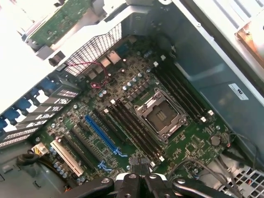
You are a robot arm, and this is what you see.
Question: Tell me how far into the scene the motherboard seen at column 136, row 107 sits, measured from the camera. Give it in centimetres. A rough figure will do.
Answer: 34

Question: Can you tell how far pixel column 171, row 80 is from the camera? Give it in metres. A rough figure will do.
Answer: 0.34

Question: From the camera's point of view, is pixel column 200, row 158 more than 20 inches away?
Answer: no

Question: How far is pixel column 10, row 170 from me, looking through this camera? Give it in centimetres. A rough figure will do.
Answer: 25

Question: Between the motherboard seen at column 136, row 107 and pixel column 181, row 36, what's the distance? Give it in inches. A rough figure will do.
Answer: 6

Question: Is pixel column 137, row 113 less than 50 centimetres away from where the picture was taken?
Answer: yes

